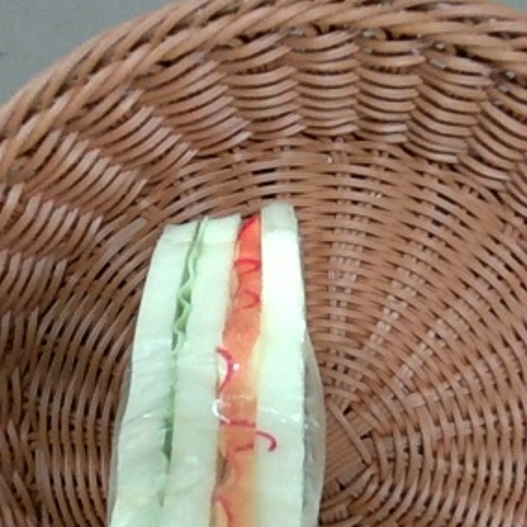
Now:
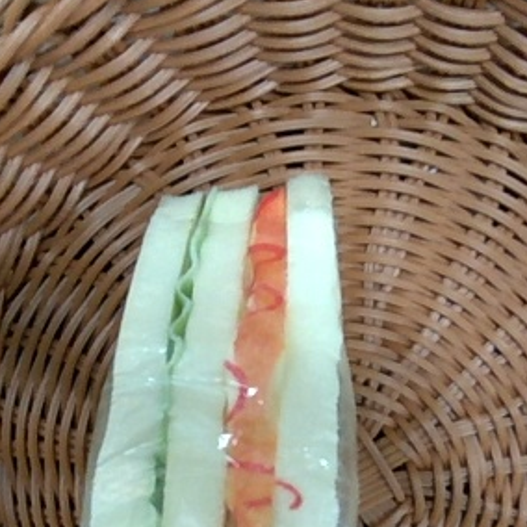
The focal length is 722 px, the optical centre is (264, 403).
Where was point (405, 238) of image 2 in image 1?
[359, 250]
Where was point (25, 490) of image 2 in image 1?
[59, 472]
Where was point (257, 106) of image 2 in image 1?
[236, 151]
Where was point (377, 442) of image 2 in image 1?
[346, 415]
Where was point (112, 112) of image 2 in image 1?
[122, 162]
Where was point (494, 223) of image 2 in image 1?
[429, 235]
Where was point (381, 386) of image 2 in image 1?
[347, 369]
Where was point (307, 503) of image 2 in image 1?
[281, 446]
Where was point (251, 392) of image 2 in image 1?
[236, 367]
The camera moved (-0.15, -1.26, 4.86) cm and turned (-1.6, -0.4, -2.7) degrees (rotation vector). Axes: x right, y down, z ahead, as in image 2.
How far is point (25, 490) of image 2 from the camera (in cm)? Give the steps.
Match in image 1: (59, 472)
Lens distortion: small
With the camera's turn undone = (59, 472) rotated by (1.6, 0.4, 2.7) degrees = (62, 442)
Parallax in y = 442 - 490 = -48 px
Pixels from centre = 442 - 403 = 39 px
Depth = (focal length * move down - pixels from centre * move ahead) / parallax = (722 * (-1.26) - 39 * 4.86) / (-48) = (-909.72 - 189.54) / (-48) = -1099.26 / (-48) = 22.9 cm
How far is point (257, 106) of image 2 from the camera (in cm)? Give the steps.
Match in image 1: (236, 151)
Lens distortion: small
With the camera's turn undone = (236, 151) rotated by (1.6, 0.4, 2.7) degrees = (253, 127)
Parallax in y = 127 - 106 = 21 px
Pixels from centre = 127 - 403 = -276 px
Depth = (focal length * move down - pixels from centre * move ahead) / parallax = (722 * (-1.26) - (-276) * 4.86) / 21 = (-909.72 - (-1341.36)) / 21 = 431.64 / 21 = 20.6 cm
